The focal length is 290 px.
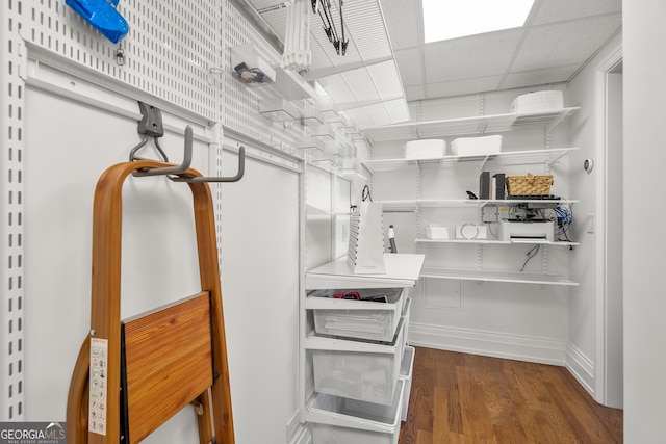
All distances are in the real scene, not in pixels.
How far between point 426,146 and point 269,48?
1.75m

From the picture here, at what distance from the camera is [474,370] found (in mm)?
2588

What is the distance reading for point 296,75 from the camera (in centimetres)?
125

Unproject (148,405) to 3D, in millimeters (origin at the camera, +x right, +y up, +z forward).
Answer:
(-417, -414, 657)

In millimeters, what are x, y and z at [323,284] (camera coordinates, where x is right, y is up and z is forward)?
(-54, -344, 1602)

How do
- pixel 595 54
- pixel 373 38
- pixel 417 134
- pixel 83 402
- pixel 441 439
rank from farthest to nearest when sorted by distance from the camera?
pixel 417 134 → pixel 595 54 → pixel 441 439 → pixel 373 38 → pixel 83 402

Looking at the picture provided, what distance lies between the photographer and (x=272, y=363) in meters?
1.38

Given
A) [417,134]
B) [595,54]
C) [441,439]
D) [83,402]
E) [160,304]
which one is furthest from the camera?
[417,134]

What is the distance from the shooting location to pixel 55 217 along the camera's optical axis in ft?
1.94

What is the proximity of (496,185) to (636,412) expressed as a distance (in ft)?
6.04

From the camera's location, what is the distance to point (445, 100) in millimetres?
3037

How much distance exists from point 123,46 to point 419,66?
2.30 meters

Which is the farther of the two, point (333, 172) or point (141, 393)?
point (333, 172)

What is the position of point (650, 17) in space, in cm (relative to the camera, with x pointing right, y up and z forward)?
(104, 67, 95)

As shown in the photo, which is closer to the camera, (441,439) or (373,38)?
(373,38)

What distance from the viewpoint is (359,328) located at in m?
1.49

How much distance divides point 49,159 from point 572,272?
3.42 meters

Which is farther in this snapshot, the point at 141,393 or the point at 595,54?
the point at 595,54

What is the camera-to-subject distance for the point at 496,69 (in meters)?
2.45

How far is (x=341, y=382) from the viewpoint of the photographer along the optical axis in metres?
1.56

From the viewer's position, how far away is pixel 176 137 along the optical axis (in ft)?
2.90

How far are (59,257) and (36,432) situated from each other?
33cm

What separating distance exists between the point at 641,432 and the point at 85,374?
5.43 ft
